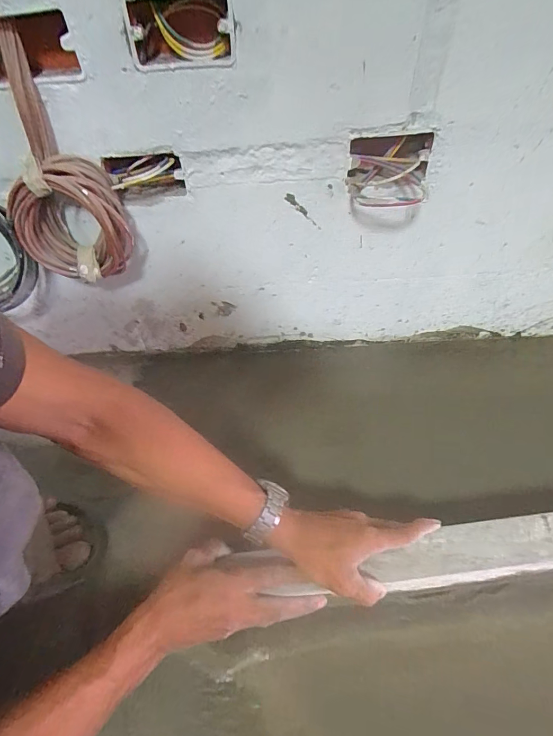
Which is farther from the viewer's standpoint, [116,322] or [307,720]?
[116,322]

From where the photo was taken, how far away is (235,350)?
71.7 centimetres

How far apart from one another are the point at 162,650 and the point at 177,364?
466mm

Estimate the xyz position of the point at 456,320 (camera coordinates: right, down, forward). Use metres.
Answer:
(0.303, -0.082, 0.676)

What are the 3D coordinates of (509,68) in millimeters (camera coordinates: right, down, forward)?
(254, -330, 434)

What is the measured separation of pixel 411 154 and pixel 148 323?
0.471 meters

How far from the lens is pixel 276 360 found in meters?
0.715

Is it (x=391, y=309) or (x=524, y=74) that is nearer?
(x=524, y=74)

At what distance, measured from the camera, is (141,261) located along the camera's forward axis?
578 mm

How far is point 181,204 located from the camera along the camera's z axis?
51.5cm

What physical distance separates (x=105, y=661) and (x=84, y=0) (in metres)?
0.603

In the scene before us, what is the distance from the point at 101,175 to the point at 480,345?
652 mm

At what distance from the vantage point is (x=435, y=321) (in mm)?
676

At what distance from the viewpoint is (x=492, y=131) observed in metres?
0.472

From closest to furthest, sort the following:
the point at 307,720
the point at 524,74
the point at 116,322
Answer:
the point at 307,720 < the point at 524,74 < the point at 116,322

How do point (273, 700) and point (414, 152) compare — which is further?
point (414, 152)

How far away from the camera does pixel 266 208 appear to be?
519 mm

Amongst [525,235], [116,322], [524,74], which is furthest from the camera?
[116,322]

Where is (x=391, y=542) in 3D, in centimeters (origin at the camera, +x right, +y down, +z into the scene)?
(11.2, 17.0, 39.5)

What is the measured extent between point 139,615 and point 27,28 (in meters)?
0.582

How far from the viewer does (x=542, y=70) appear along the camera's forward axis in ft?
1.424

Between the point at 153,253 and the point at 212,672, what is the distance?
0.527 m

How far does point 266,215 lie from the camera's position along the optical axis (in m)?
0.525
